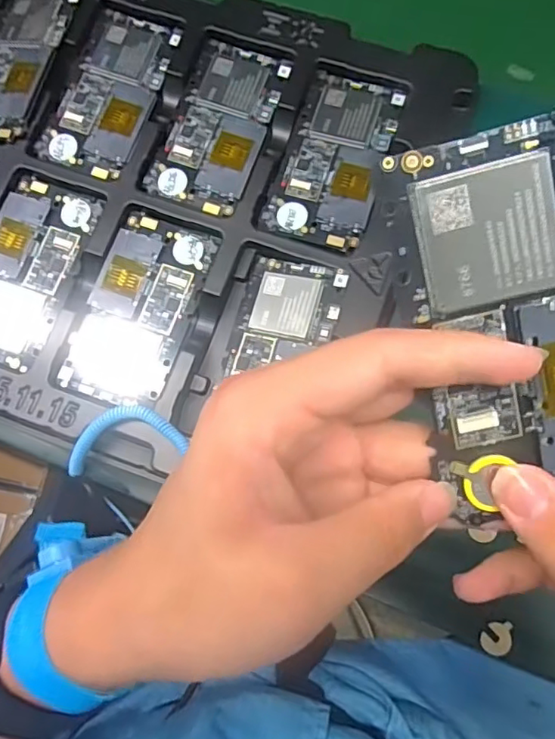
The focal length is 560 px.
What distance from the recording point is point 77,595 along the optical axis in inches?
7.90

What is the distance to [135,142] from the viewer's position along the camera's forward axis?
1.282 ft

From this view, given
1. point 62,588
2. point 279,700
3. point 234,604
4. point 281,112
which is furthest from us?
point 281,112

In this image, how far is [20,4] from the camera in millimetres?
413

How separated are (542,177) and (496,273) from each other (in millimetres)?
30

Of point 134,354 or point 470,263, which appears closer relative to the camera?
point 470,263

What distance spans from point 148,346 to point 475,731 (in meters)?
0.399

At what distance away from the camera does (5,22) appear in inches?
16.27

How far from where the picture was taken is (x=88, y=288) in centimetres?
37.0

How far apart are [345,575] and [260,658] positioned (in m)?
0.034

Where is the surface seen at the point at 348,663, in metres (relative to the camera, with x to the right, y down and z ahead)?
(0.056, 0.231, 0.440)

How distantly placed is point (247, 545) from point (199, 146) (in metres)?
0.309

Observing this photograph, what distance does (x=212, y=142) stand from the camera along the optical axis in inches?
15.36

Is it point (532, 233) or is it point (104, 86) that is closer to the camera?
point (532, 233)

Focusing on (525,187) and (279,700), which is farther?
(279,700)

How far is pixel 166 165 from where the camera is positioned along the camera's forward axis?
388mm

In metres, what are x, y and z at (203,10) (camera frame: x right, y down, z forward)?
(-0.053, -0.257, 0.401)

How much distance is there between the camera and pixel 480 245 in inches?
6.82

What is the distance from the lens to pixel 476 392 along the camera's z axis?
0.617ft

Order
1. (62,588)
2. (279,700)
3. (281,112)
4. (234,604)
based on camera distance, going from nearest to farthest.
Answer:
1. (234,604)
2. (62,588)
3. (279,700)
4. (281,112)

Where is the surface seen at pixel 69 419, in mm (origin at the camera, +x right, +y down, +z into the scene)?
(-128, 31, 344)

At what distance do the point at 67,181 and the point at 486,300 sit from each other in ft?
1.042

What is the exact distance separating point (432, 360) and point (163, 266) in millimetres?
246
